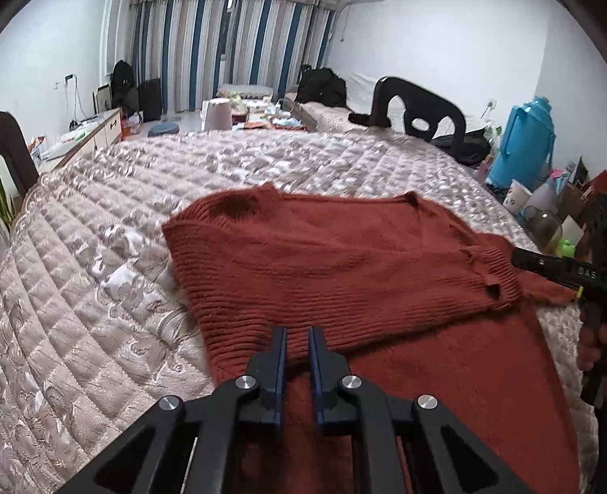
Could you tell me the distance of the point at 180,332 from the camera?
0.130 metres

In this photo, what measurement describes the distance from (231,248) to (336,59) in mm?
4255

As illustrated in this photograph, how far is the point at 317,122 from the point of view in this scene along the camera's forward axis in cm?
221.0

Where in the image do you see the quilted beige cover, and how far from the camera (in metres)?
[95, 273], 0.143 metres

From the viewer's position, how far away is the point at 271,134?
1.334ft

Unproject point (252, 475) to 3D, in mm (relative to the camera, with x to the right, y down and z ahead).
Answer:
(-22, 101, 74)

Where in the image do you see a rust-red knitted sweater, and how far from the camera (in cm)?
(338, 269), 17.4 cm

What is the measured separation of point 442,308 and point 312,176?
0.714 feet

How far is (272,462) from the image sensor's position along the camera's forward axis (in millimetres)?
81

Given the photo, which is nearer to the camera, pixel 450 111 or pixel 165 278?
pixel 165 278

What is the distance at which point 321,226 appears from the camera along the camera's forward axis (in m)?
0.217

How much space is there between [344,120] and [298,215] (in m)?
2.281

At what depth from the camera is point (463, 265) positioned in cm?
20.8

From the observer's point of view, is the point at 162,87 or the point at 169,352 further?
the point at 162,87

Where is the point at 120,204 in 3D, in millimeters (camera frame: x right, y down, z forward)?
(-189, -49, 207)

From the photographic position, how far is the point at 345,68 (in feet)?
9.722

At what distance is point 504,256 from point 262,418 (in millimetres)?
315

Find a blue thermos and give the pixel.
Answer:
[521, 147]

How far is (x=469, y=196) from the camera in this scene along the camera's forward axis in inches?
15.94
